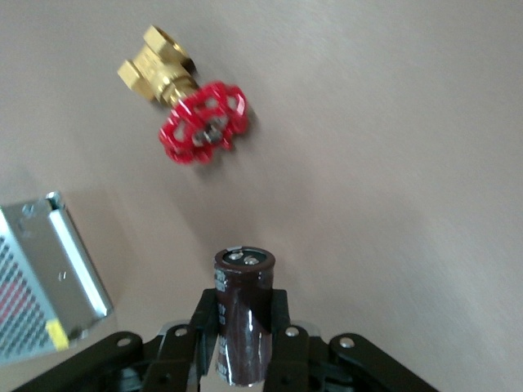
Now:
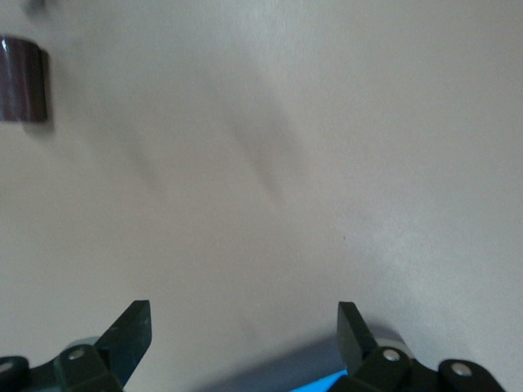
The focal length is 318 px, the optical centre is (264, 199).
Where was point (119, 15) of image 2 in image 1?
[319, 179]
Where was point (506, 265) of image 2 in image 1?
out of view
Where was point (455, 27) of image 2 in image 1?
out of view
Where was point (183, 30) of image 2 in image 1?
[405, 199]
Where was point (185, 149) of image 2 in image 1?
[393, 333]
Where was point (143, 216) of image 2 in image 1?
out of view
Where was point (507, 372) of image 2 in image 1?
out of view
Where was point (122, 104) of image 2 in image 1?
[313, 279]
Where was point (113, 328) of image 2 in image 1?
on the gripper
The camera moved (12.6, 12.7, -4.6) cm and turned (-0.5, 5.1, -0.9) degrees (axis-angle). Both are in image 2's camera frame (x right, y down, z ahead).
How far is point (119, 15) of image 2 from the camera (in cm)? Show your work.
Match in image 1: (319, 179)
Lens distortion: small
Corrected for the turn = (319, 179) rotated by (0.5, -5.1, 0.9) degrees = (291, 177)
Disparity in x = 291 − 119 = 172 px
Pixels from centre = 291 − 264 = 27 px
Depth = (focal length × move right − pixels from centre × move ahead) ÷ disparity = (318 × 12.6 − 27 × (-4.6)) ÷ 172 = (4006.8 − (-124.2)) ÷ 172 = 4131 ÷ 172 = 24.0 cm
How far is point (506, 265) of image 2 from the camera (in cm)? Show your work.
Match in image 1: out of view, so can't triangulate
Depth ≈ 24.9 cm
